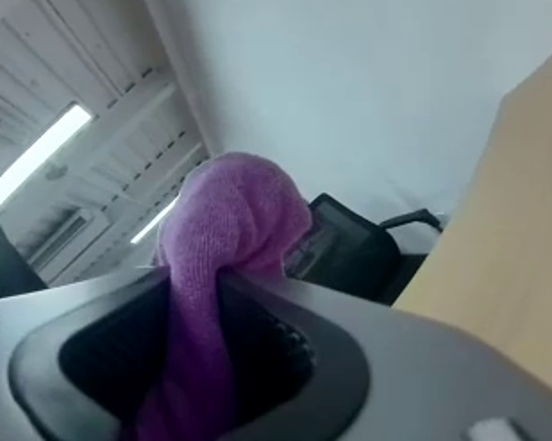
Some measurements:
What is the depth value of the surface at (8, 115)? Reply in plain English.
Seen from the camera, the surface at (8, 115) lies at a depth of 1204 mm.

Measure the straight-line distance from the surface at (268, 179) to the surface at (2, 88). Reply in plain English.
The 3D distance between the surface at (268, 179) and the surface at (2, 88) comes to 2087 mm.

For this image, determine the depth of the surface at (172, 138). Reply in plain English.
The depth of the surface at (172, 138) is 3290 mm.

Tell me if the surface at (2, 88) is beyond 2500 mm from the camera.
no

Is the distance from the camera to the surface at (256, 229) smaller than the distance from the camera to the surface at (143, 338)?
no

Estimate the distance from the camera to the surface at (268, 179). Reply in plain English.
The camera is separated from the surface at (268, 179) by 111 mm.

